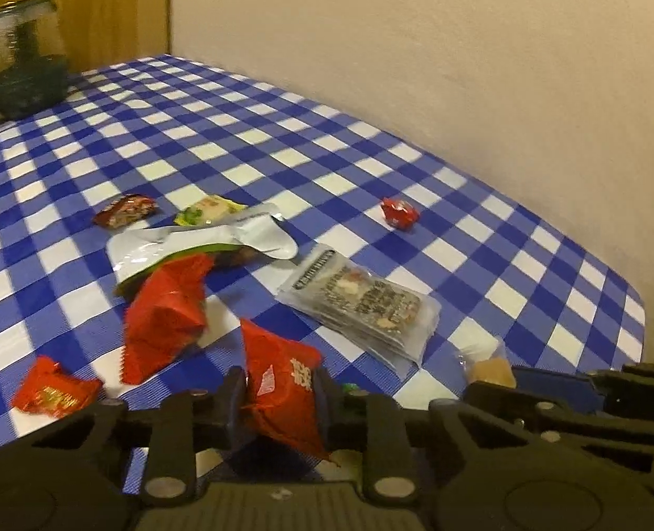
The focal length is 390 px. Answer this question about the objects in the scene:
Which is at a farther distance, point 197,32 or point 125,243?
point 197,32

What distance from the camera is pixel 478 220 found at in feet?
1.071

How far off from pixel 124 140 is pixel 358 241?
10.46 inches

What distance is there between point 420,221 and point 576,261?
0.160m

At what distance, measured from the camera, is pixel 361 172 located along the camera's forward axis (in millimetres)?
353

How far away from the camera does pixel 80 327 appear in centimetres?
18.7

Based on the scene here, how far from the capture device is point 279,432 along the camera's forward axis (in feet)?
0.403

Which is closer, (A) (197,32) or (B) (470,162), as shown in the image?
(B) (470,162)

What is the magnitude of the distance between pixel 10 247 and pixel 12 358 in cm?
10.7

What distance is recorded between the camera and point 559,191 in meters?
0.331

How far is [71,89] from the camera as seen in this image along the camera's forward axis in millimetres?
454

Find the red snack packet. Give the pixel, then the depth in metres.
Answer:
[283,384], 0.128 metres

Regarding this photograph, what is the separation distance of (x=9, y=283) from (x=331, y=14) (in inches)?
16.98

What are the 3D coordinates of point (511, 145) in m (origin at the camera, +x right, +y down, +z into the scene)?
(0.186, -0.119, 0.345)

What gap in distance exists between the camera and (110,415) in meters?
0.077

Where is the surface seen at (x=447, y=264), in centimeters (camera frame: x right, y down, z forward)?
(8.8, -0.1, 27.5)

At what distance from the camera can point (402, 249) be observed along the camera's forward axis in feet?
0.917

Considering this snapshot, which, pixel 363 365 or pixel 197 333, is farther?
pixel 363 365
